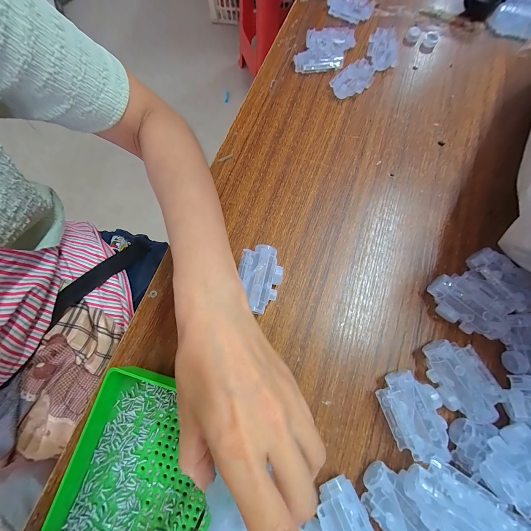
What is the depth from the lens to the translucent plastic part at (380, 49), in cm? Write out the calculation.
Edge pixels: (382, 27), (382, 71)
Real size parallel to the image plane ≈ 6.3 cm
Apparent size = 71 - 27 = 44 px
Focal length ≈ 250 px
Depth = focal length * real size / apparent size = 250 * 6.3 / 44 = 35.8 cm
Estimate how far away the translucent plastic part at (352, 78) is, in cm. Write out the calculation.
Edge pixels: (334, 95), (372, 65)
Real size parallel to the image plane ≈ 6.7 cm
Apparent size = sqrt((372 - 334)^2 + (95 - 65)^2) = 48 px
Depth = focal length * real size / apparent size = 250 * 6.7 / 48 = 34.9 cm
